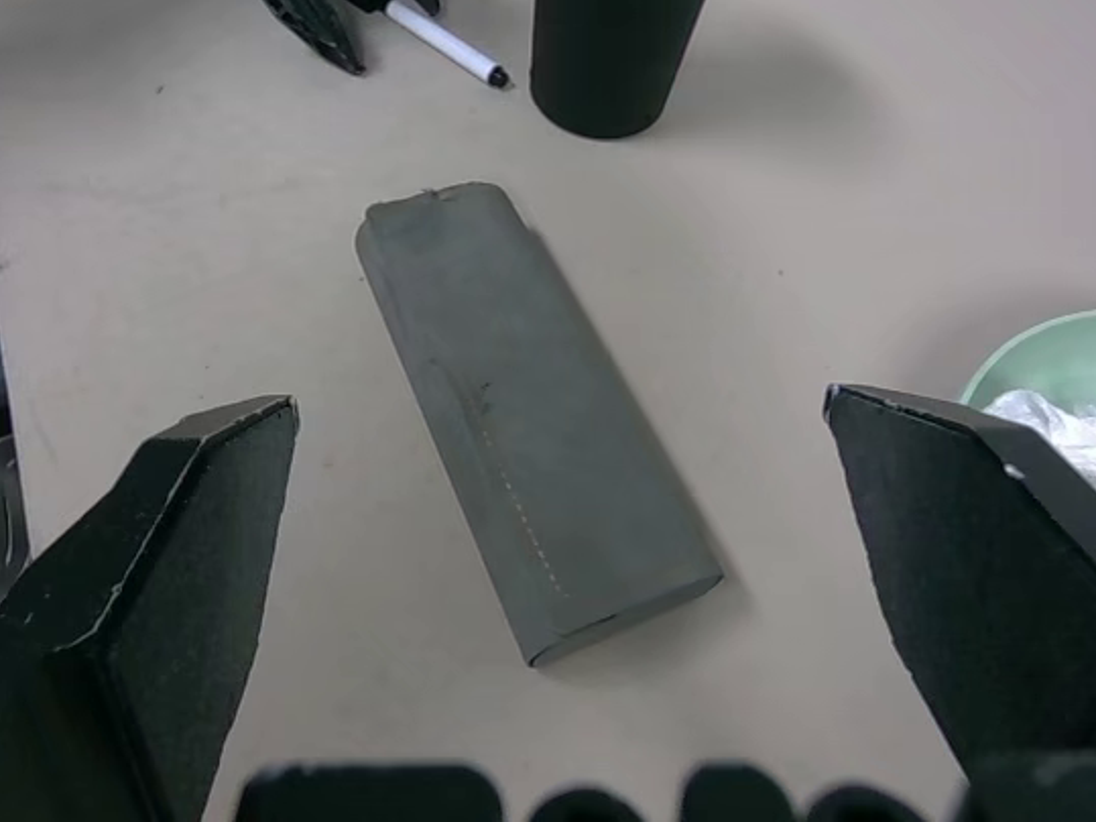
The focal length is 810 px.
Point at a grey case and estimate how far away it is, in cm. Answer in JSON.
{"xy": [582, 517], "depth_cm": 21.7}
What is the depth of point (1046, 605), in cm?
6.5
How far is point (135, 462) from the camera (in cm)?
7.6
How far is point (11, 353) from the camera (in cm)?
26.7
